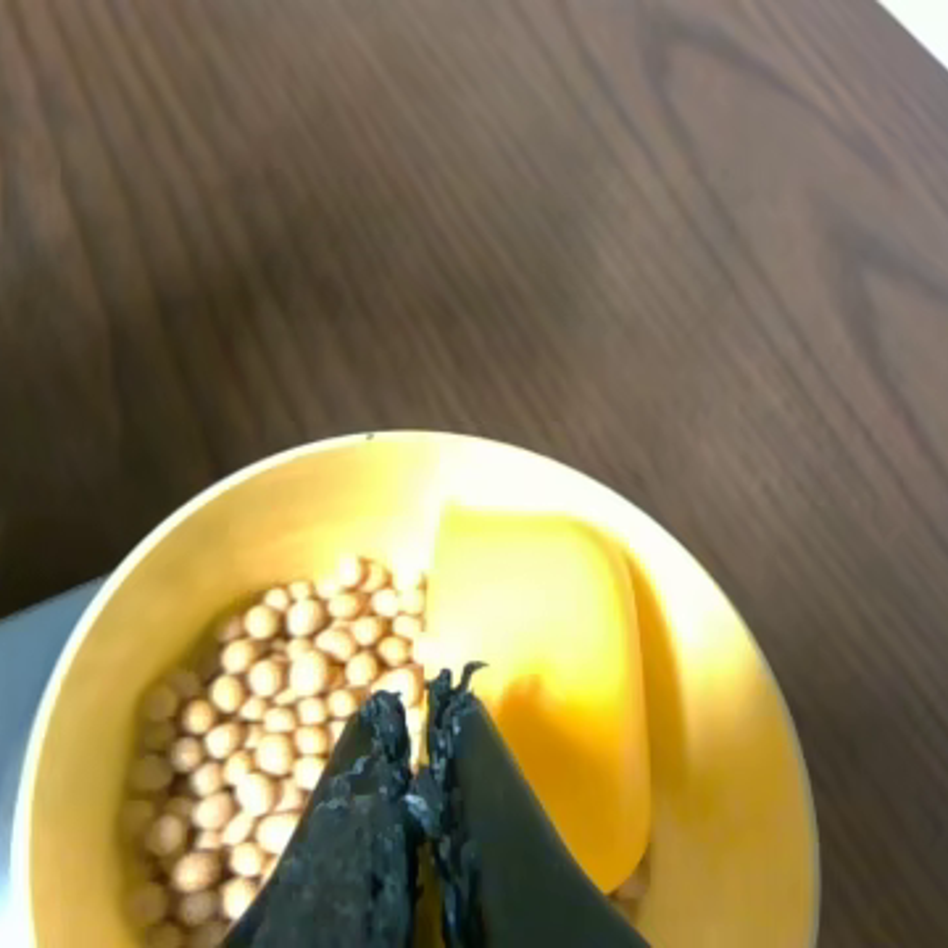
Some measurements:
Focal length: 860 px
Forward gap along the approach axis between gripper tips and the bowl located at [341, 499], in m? 0.063
